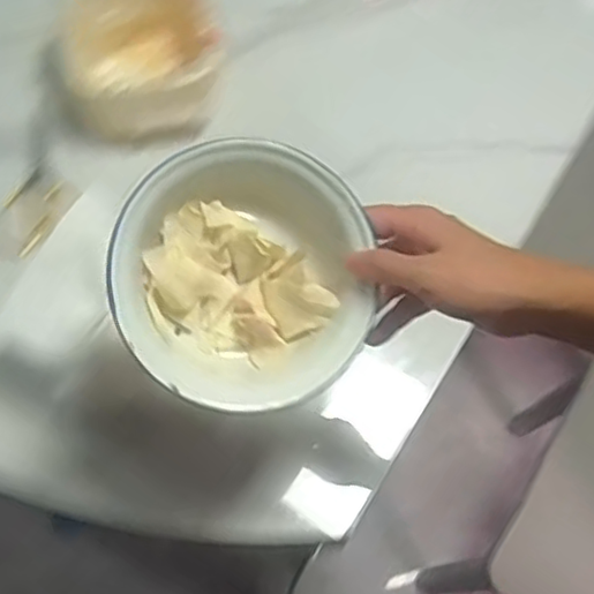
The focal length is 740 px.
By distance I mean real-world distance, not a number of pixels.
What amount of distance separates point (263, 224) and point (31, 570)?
3.765 feet

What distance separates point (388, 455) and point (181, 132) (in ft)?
1.600

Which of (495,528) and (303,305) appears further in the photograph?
(495,528)

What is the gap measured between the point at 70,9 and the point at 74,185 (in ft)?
0.688

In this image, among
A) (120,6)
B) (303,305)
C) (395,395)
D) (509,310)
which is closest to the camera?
(509,310)

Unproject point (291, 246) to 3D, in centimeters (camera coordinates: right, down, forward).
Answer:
(-0.4, -3.7, 54.0)

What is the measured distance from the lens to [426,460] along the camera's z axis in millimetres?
1432

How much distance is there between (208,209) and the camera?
1.687 feet

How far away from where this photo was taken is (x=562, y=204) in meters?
1.513

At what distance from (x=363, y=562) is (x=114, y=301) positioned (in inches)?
41.50

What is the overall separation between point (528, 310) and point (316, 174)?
6.42 inches

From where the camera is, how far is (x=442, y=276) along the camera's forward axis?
1.494 ft

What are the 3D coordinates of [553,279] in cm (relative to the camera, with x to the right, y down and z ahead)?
(15.2, -1.0, 44.6)

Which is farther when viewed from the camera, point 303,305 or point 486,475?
point 486,475

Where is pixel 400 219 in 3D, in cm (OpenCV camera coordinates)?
(6.8, -5.1, 49.3)

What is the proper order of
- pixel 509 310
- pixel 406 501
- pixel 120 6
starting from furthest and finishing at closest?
pixel 406 501
pixel 120 6
pixel 509 310

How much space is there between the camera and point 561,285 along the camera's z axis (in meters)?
0.442

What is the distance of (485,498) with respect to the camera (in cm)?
144.0

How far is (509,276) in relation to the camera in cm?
45.4

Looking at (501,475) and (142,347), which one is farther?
(501,475)

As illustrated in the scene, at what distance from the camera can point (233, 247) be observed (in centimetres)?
51.8

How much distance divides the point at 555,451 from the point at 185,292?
702 mm

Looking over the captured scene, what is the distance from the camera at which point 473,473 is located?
4.747 ft
